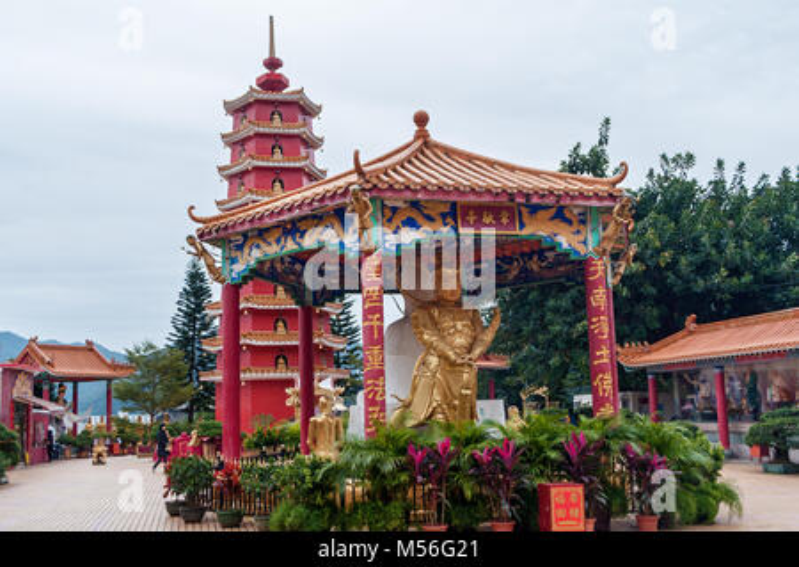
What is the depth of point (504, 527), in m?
8.922
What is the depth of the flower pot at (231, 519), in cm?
1068.8
